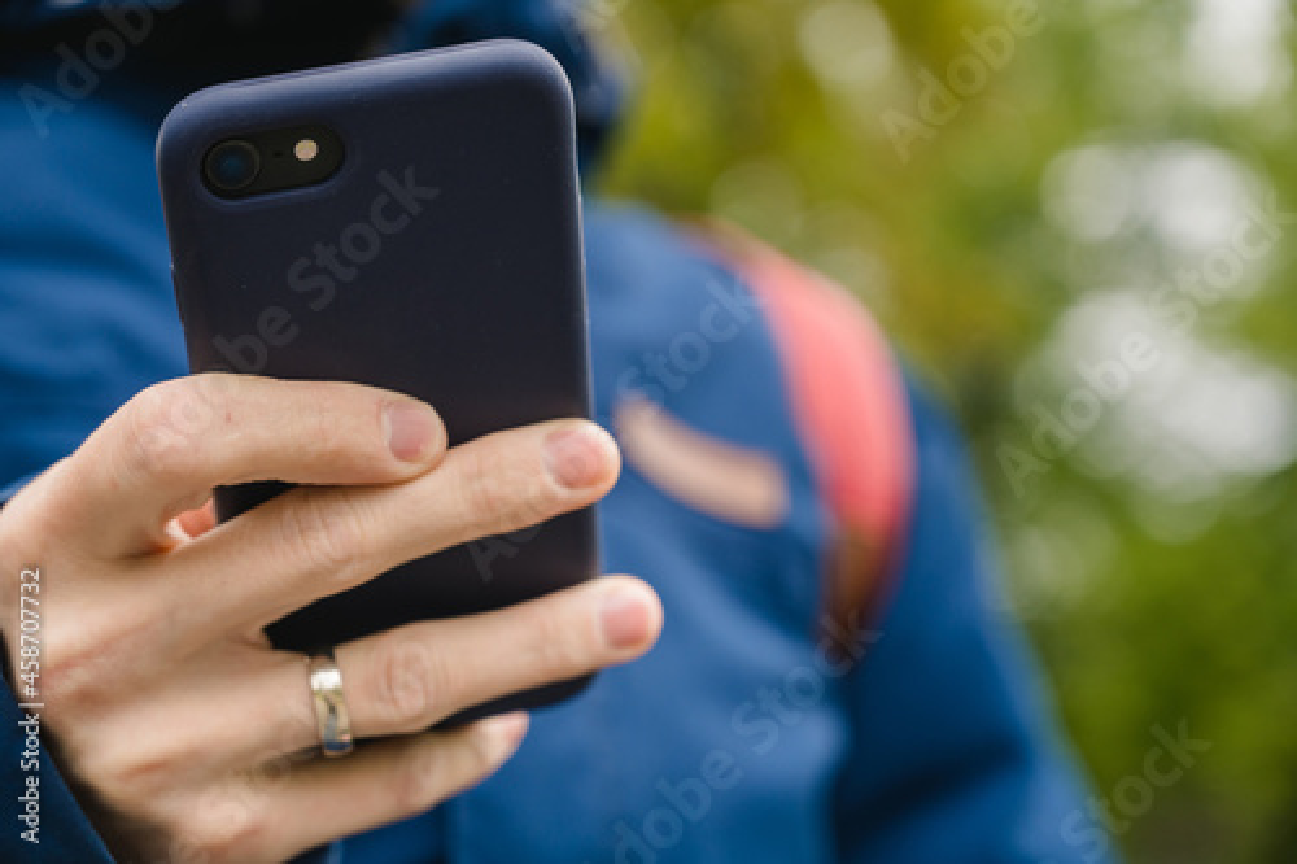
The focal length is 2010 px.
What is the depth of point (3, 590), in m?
0.379
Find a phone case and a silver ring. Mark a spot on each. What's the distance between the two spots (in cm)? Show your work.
Phone case: at (403, 286), depth ≈ 39.9 cm
Silver ring: at (330, 704), depth ≈ 39.6 cm
Offset in the image plane ≈ 8.4 cm
Depth offset = 39.9 - 39.6 = 0.3 cm
Straight-line distance = √(offset in the image plane² + depth offset²) = √(8.4² + 0.3²) = 8.4 cm
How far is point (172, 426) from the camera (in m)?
0.360
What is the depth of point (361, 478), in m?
0.375
